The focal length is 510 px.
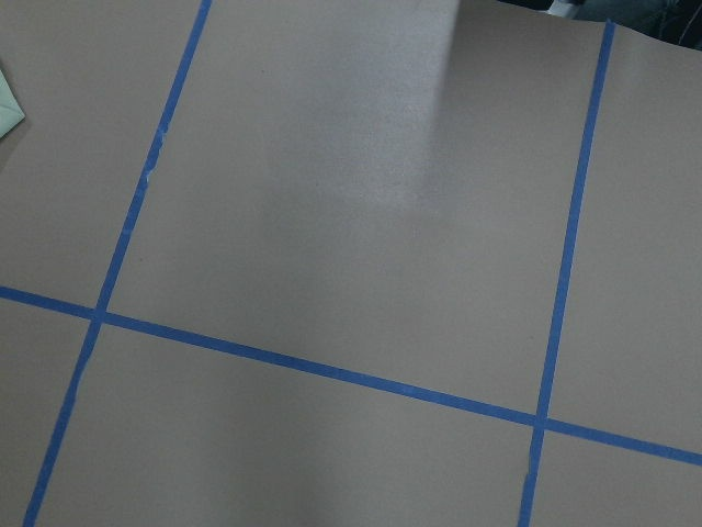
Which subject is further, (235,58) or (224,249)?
(235,58)

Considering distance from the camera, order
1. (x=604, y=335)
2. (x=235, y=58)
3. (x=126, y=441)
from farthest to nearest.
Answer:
(x=235, y=58) > (x=604, y=335) > (x=126, y=441)

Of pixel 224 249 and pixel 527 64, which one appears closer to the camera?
pixel 224 249

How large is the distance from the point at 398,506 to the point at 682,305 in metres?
0.318

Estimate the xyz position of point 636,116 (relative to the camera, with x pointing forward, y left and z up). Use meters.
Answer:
(0.502, -0.282, 0.144)

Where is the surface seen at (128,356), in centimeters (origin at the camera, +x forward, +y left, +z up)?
(44.1, 19.5, -8.2)

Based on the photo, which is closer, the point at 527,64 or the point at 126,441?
the point at 126,441

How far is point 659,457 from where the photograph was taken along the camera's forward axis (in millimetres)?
445

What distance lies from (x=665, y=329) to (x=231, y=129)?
0.445m

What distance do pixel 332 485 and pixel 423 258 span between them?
21.3 cm

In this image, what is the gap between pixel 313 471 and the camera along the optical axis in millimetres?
431

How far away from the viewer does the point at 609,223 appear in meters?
0.481

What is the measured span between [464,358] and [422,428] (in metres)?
0.072

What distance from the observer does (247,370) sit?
17.46 inches

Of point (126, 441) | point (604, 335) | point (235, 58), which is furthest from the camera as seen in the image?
point (235, 58)

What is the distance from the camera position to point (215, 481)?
1.398 feet

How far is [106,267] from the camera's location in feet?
1.491

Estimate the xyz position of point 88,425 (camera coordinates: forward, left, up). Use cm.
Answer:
(43.0, 22.4, -13.9)

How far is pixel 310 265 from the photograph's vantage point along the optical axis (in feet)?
1.519

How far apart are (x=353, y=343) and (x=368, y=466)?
10.5 cm

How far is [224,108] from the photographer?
1.596 feet

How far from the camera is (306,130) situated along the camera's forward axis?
486 mm

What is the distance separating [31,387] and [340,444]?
270 millimetres
